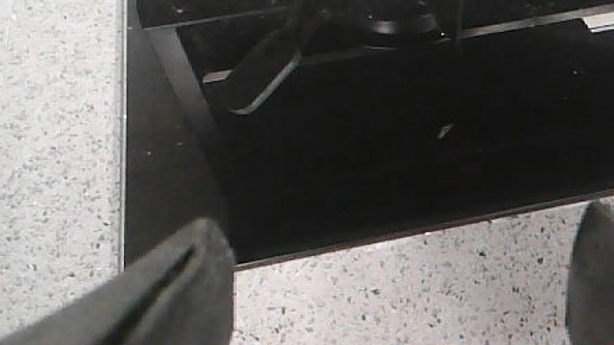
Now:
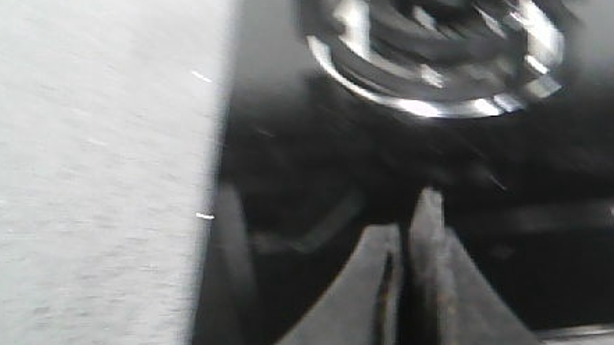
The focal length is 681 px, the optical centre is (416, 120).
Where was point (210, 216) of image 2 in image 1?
[138, 113]
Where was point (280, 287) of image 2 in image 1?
[221, 187]
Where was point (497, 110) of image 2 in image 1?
out of view
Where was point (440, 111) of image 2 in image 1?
out of view
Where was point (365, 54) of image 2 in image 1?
out of view
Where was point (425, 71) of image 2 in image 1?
out of view
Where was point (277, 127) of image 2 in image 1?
[197, 0]
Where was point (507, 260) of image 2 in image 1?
[450, 136]
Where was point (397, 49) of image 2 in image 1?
out of view
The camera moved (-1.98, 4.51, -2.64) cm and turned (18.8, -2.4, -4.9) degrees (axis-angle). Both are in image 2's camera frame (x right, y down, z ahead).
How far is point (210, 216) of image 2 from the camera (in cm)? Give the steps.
Same point in image 1: (138, 113)
Lens distortion: small
Corrected for the turn = (138, 113) rotated by (-18.8, 2.4, 4.9) degrees = (151, 318)
Shift in y = 318 - 216 = 102 px
Pixels from centre = 318 - 120 = 198 px
Depth = (focal length · move down - pixels from centre · move ahead) / shift = (681 · 4.51 - 198 · (-2.64)) / 102 = (3071.31 - (-522.72)) / 102 = 3594.03 / 102 = 35.2 cm
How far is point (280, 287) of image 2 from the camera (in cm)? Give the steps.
Same point in image 1: (221, 187)
Lens distortion: small
Corrected for the turn = (221, 187) rotated by (-18.8, 2.4, 4.9) degrees = (221, 409)
Shift in y = 409 - 287 = 122 px
Pixels from centre = 409 - 120 = 289 px
Depth = (focal length · move down - pixels from centre · move ahead) / shift = (681 · 4.51 - 289 · (-2.64)) / 122 = (3071.31 - (-762.96)) / 122 = 3834.27 / 122 = 31.4 cm
